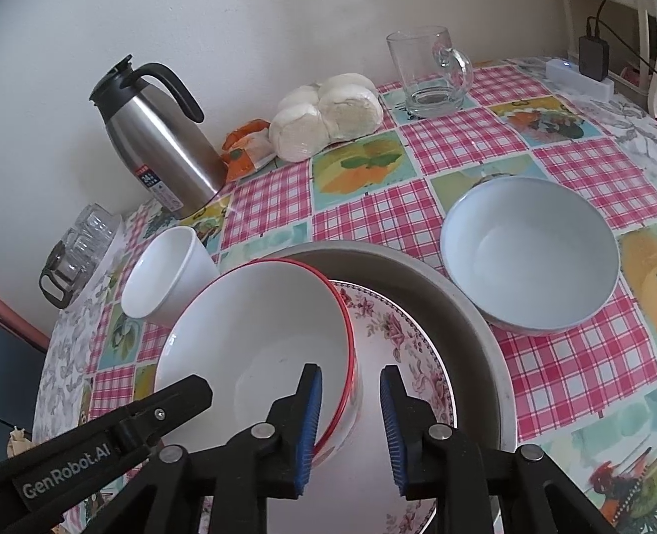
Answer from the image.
Where along the depth axis is the steel thermos jug at <162, 141>, counting from the camera? A rough figure will do. Write numbers in words.
thirty-seven centimetres
Where along the depth axis is the point at <128, 239>, counting from the camera? A rough figure will do. Write numbers in words.
fifty-four centimetres
Where along the depth axis is the floral bowl at <392, 340>, counting from the camera? A rough figure will do. Write numbers in words.
sixteen centimetres
Where along the depth axis is the steel basin at <471, 320>, counting from the camera? A rough figure will do. Write numbers in words.
thirteen centimetres
Where along the depth axis is the point at <531, 360>, counting from the camera? A rough figure will do. Write numbers in words.
sixteen centimetres
